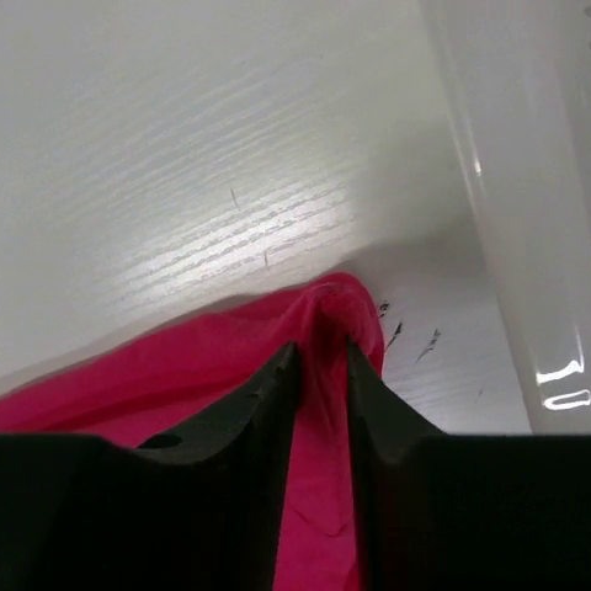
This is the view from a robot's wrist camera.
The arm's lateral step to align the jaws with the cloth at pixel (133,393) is 7.7 cm left.
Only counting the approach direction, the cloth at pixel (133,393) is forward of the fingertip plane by 1.2 cm.
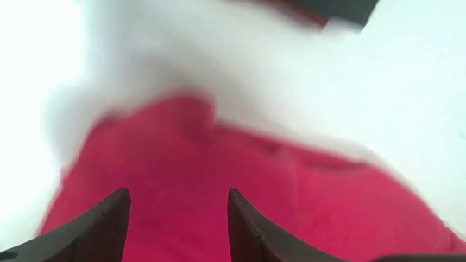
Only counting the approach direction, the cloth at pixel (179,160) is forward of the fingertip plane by 5.9 cm.
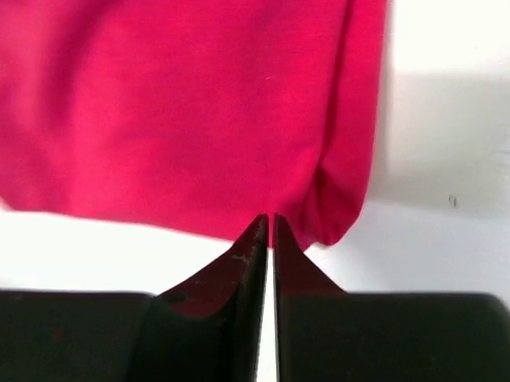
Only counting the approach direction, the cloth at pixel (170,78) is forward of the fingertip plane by 4.5 cm.
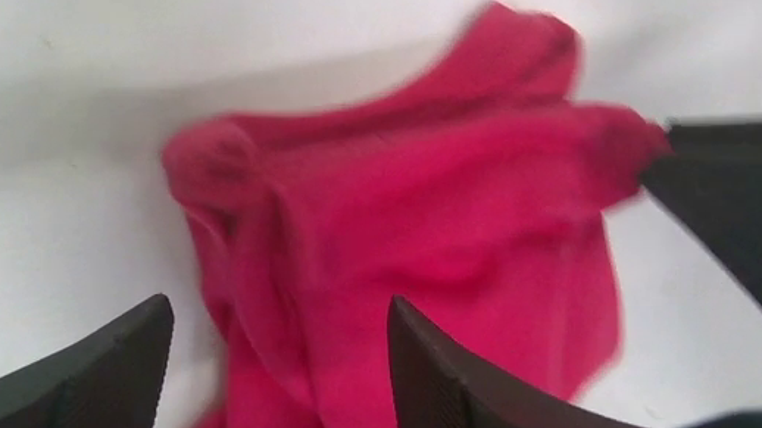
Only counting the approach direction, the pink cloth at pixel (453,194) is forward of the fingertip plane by 5.9 cm.
